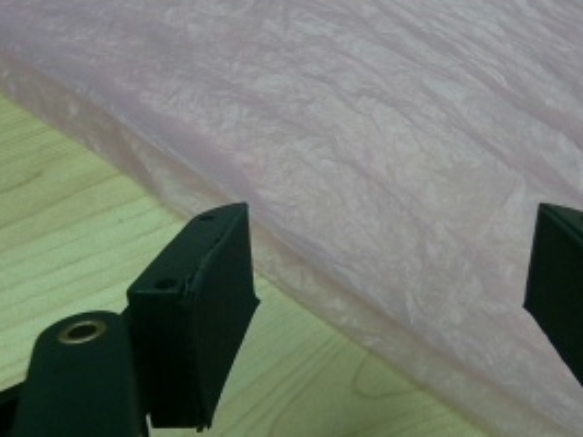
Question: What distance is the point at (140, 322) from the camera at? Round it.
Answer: About 7 cm.

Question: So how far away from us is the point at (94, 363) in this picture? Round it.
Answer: About 7 cm.

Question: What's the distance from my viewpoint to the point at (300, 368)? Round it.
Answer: About 15 cm.

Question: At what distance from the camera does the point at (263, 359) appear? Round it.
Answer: About 15 cm.

